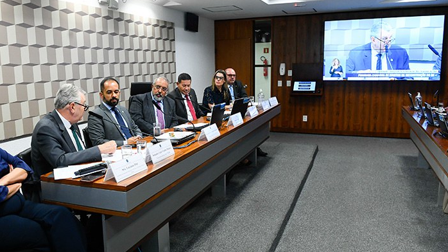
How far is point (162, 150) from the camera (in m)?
2.400
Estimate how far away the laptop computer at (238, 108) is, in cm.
407.0
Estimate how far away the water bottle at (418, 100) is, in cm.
490.2
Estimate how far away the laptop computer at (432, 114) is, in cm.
411.3
